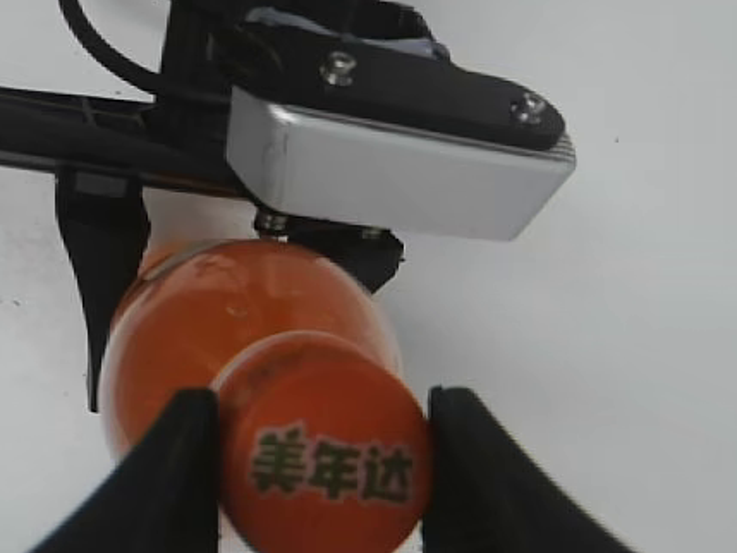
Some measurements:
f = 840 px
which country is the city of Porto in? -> Porto is in Portugal.
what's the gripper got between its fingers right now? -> It looks to be holding a round-ended orange-red object with Chinese characters on it.
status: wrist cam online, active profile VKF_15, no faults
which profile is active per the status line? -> VKF_15
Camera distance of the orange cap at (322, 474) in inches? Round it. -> ~4 inches
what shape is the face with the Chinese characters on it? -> It's round, like a disc.
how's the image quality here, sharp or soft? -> It's a bit soft and low-res, with the dark fingers at the bottom edge looking blurry.
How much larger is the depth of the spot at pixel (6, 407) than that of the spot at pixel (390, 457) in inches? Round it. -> ~8 inches
